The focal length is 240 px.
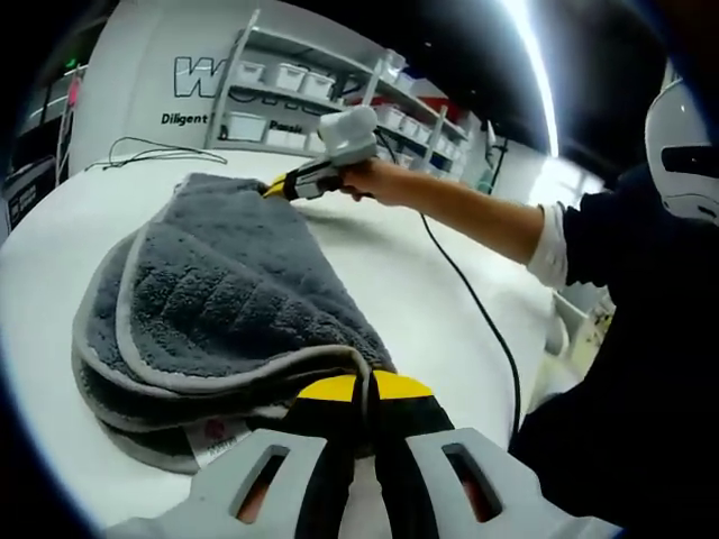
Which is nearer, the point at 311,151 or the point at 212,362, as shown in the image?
the point at 212,362

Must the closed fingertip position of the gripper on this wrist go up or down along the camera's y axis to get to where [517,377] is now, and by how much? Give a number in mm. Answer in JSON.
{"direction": "down", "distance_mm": 44}

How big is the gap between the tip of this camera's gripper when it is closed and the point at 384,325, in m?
0.064

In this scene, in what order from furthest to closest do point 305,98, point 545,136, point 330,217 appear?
point 545,136, point 305,98, point 330,217

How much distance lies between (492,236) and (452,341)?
0.180m

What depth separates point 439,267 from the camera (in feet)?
1.071

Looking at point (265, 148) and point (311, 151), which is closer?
point (265, 148)

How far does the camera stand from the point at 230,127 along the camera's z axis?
1746 mm

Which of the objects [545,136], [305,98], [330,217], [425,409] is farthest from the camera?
[545,136]

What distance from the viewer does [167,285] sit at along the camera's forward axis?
0.311ft

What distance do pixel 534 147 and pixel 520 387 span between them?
587.9 cm

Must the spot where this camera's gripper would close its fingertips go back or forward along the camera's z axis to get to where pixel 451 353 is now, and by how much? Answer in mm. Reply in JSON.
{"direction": "forward", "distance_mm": 51}

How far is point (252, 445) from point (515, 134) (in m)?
6.187

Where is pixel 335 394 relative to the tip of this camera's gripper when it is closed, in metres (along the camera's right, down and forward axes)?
(-0.009, 0.000, -0.038)

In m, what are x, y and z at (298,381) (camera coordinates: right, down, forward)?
(-0.032, 0.054, 0.103)

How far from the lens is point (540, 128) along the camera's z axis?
305.9cm

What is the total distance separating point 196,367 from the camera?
84mm

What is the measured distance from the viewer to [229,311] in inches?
4.19

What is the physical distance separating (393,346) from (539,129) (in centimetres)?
533.9

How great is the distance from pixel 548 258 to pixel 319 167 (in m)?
0.353

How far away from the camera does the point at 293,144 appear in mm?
2284

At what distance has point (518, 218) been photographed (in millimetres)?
271

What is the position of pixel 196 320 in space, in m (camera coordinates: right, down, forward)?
(-0.086, 0.026, 0.097)

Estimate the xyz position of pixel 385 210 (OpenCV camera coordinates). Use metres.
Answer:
(0.049, -0.133, 0.531)

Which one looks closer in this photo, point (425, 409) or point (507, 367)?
point (425, 409)

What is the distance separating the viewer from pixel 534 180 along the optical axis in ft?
12.752

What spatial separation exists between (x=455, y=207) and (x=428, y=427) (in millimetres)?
287
